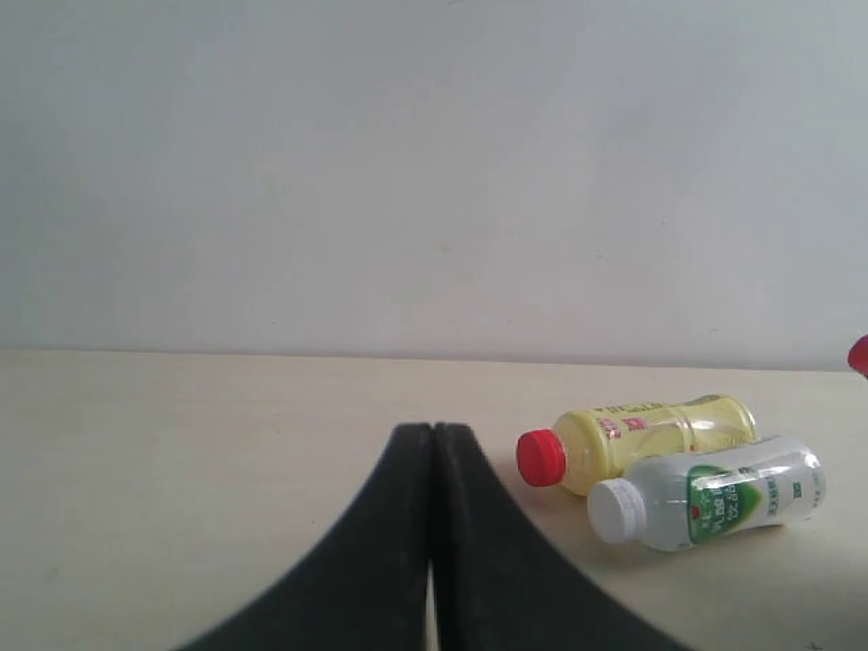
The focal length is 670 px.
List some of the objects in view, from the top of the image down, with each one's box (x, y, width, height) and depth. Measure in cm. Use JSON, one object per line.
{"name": "yellow bottle", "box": [517, 395, 238, 100], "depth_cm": 49.2}
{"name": "red object", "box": [517, 430, 50, 57], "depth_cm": 49.0}
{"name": "clear plastic bottle", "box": [589, 437, 237, 114], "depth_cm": 43.6}

